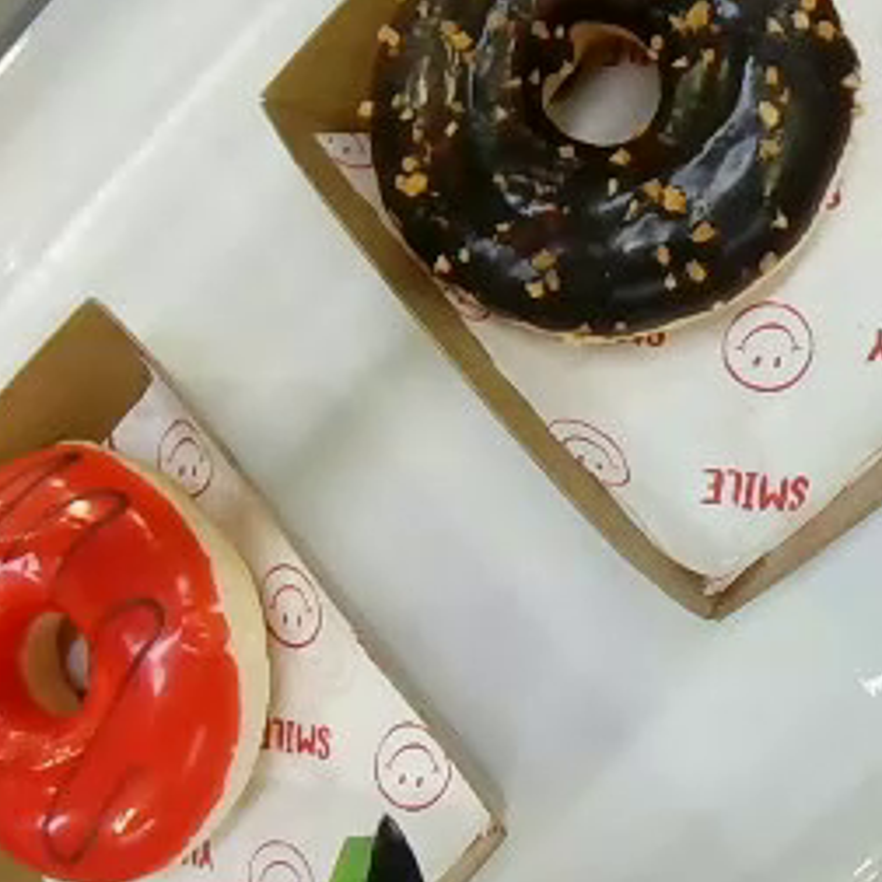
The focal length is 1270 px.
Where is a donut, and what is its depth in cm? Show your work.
Location: (596, 239)
Edges: (381, 188), (837, 18)
Size in the image = sqrt((837 - 381)^2 + (188 - 18)^2) = 487 px
True size: about 9.1 cm
Depth = focal length * true size / size in the image = 1270 * 9.1 / 487 = 23.7 cm
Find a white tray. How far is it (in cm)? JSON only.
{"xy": [726, 796], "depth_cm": 23.0}
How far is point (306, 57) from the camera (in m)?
0.254
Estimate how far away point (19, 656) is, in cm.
24.2
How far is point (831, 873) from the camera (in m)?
0.217
